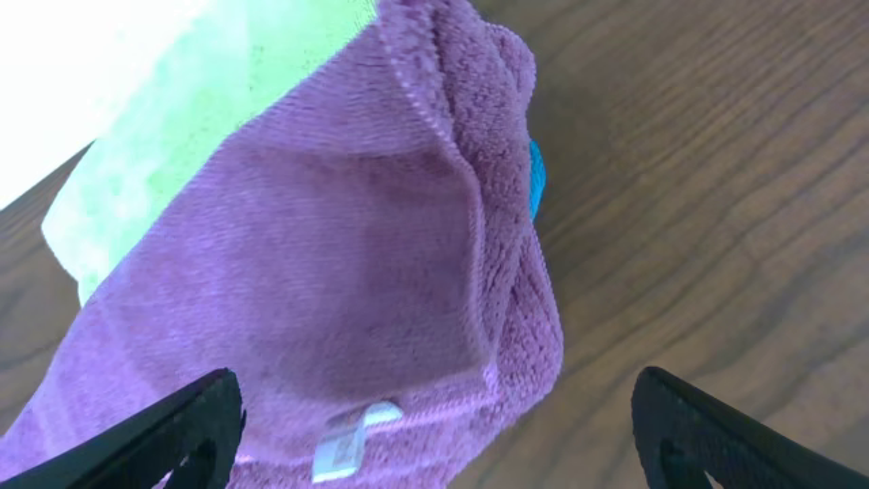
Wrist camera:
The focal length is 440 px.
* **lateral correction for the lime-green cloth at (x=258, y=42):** left
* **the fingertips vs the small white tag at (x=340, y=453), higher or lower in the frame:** higher
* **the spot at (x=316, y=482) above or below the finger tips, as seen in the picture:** below
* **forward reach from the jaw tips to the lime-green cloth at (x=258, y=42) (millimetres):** 152
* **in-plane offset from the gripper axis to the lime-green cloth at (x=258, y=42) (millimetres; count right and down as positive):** [-81, -71]
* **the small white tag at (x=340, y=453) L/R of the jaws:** left
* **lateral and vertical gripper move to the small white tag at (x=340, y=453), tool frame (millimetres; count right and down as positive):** [-28, 45]
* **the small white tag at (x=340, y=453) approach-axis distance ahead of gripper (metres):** 0.025
